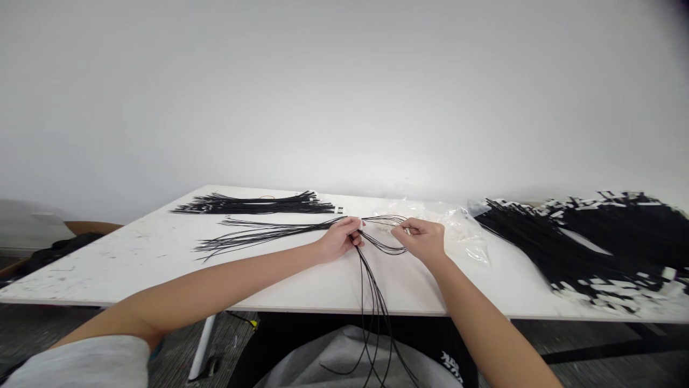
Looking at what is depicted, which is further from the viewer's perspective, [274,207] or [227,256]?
[274,207]

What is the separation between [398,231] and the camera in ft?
0.956

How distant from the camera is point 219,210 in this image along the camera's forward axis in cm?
43.3

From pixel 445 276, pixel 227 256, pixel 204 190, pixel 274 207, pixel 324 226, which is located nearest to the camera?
pixel 445 276

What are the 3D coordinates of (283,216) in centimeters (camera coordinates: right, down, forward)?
(-17.5, 8.3, 43.6)

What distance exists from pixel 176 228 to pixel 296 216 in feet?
0.814

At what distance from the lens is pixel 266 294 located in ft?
0.835

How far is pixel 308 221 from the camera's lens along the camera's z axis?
42.9cm

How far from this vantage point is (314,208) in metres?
0.477

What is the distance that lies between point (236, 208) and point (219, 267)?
24.4cm

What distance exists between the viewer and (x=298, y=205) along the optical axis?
48.6 centimetres

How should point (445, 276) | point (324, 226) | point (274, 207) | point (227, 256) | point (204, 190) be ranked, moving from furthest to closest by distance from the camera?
point (204, 190), point (274, 207), point (324, 226), point (227, 256), point (445, 276)

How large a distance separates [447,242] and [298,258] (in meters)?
0.326

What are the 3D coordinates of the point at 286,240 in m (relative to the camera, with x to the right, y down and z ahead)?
(-0.140, 0.138, 0.364)

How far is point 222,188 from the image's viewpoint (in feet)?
1.801

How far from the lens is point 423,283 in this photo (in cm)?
30.5

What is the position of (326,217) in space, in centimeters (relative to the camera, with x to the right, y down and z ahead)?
(-6.5, 9.0, 44.7)

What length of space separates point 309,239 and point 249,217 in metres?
0.178

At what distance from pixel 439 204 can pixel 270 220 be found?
1.787 feet

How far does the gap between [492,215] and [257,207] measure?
689 millimetres

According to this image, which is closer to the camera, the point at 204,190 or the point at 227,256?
the point at 227,256

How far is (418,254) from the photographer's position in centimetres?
27.8

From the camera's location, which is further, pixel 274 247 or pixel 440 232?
pixel 274 247
